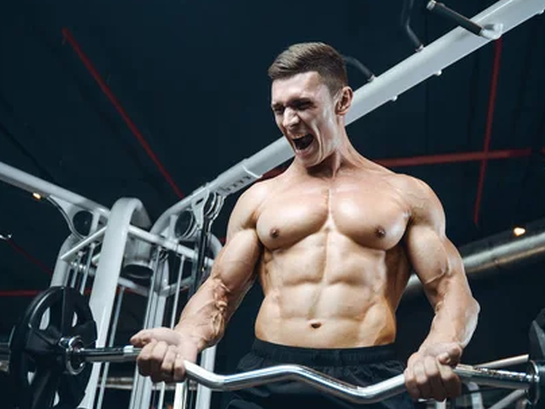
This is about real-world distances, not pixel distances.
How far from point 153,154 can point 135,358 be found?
163 inches

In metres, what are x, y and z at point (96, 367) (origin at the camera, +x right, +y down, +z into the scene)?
(-0.96, 0.89, 2.79)

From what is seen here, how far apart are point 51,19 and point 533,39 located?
350 centimetres

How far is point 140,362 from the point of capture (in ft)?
3.96

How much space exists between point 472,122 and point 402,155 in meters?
0.73

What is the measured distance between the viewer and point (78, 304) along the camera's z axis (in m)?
1.75

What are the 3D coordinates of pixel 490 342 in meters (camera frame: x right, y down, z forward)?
(2.81, 1.77, 6.47)

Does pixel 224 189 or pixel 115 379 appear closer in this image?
pixel 224 189

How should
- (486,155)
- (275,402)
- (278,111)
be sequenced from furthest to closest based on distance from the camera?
(486,155) → (278,111) → (275,402)

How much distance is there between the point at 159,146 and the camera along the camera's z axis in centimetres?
512

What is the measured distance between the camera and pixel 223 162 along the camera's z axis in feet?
17.4

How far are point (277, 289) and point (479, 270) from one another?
4.28 m

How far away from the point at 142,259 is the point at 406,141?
2570 millimetres

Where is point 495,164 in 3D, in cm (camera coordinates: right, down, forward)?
(216, -39, 494)

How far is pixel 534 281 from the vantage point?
231 inches

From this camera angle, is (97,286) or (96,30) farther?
(96,30)

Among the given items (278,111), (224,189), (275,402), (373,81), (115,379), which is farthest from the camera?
(115,379)

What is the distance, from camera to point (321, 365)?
4.37 ft

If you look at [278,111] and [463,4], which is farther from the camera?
[463,4]

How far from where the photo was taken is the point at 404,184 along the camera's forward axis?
1.67m

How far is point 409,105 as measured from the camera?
4286 mm

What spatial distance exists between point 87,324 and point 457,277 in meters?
1.21

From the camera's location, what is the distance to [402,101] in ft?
13.9
